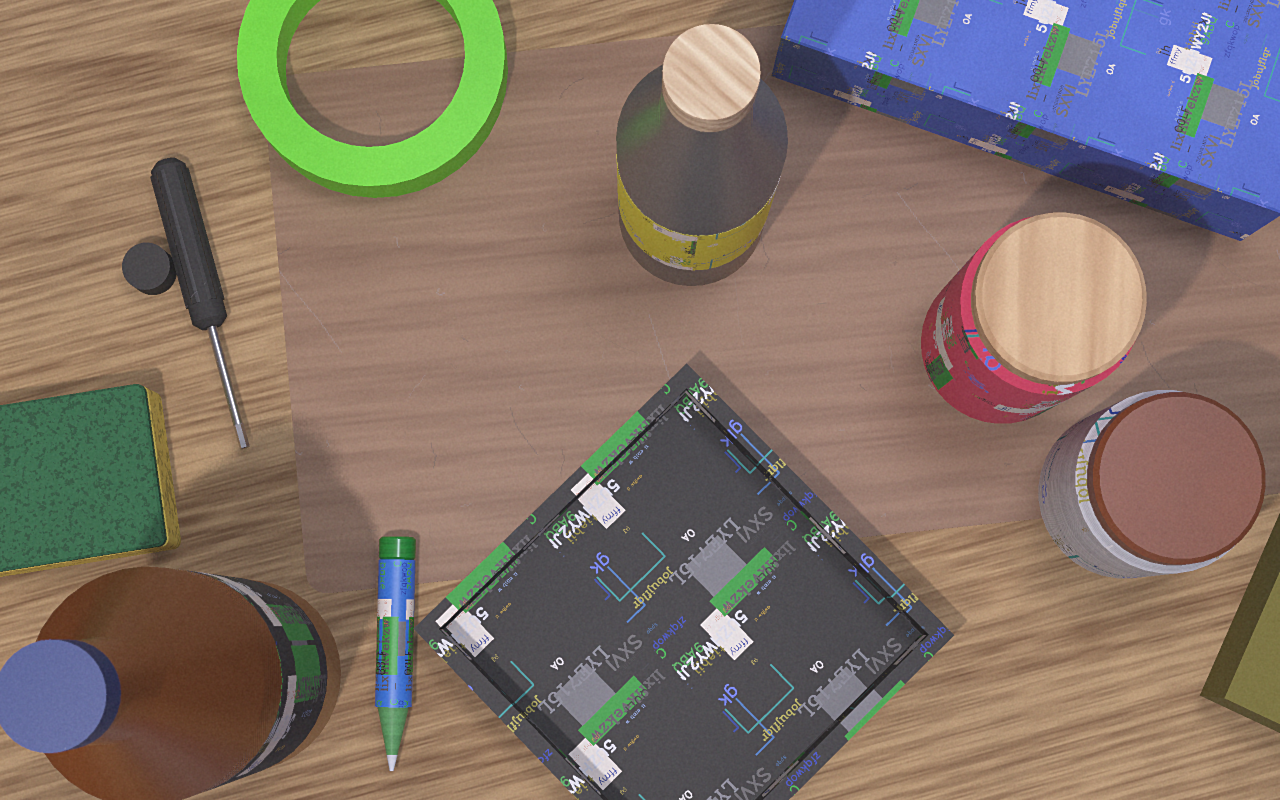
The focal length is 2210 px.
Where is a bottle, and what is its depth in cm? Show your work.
Pixel: (699, 158)
Opposite edges: (616, 155), (786, 155)
Size in the image = 786 - 616 = 170 px
Real size: about 5.9 cm
Distance from the camera = focal length * real size / size in the image = 2210 * 5.9 / 170 = 76.7 cm
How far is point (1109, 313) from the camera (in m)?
0.767
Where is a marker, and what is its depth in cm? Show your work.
Pixel: (395, 638)
Opposite edges: (391, 770), (397, 536)
Size in the image = sqrt((397 - 391)^2 + (770 - 536)^2) = 234 px
Real size: about 9.3 cm
Distance from the camera = focal length * real size / size in the image = 2210 * 9.3 / 234 = 87.8 cm
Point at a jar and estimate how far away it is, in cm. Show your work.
Pixel: (1034, 318)
Opposite edges: (989, 238), (1074, 395)
Size in the image = sqrt((1074 - 989)^2 + (395 - 238)^2) = 179 px
Real size: about 6.5 cm
Distance from the camera = focal length * real size / size in the image = 2210 * 6.5 / 179 = 80.3 cm
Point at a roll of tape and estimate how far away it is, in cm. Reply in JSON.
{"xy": [376, 163], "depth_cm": 88.5}
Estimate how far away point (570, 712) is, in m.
0.883
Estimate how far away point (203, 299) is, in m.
0.889
